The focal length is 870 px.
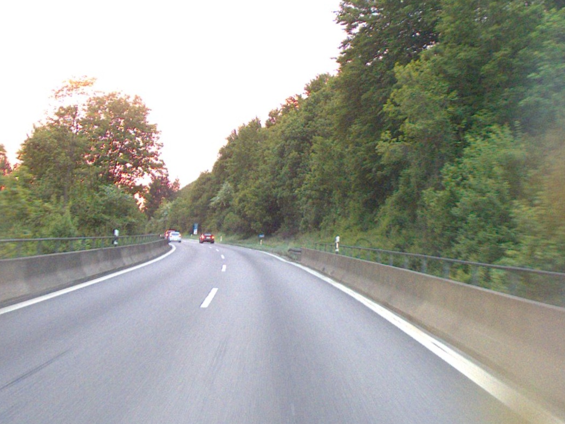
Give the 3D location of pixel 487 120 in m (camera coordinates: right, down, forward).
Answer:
(10.77, -4.58, 45.84)

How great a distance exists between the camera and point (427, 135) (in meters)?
46.7

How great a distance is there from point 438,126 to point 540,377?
3850 cm

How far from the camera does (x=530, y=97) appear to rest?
41.6 m

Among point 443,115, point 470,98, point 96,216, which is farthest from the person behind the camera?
point 96,216

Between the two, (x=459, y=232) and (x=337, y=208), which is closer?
(x=459, y=232)

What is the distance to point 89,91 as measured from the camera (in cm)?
7480

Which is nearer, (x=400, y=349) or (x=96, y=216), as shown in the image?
(x=400, y=349)

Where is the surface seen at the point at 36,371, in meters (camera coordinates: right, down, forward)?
(-2.75, 1.70, 9.79)

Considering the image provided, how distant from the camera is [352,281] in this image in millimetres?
26647

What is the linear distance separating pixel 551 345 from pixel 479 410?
69.5 inches

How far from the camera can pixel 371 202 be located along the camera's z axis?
69.2 meters

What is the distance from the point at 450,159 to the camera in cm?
4630

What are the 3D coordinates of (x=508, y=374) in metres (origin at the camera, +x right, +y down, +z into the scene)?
(2.56, 1.74, 9.81)

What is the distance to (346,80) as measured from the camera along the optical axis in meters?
62.7

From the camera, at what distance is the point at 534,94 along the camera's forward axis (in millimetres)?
41610

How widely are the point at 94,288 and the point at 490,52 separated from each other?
103ft

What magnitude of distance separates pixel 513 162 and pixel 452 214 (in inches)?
240

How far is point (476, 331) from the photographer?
1212cm

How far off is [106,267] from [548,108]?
21864mm

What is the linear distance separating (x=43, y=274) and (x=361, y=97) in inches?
1746

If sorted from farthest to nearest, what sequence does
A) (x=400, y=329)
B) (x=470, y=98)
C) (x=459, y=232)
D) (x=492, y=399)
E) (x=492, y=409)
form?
(x=470, y=98), (x=459, y=232), (x=400, y=329), (x=492, y=399), (x=492, y=409)
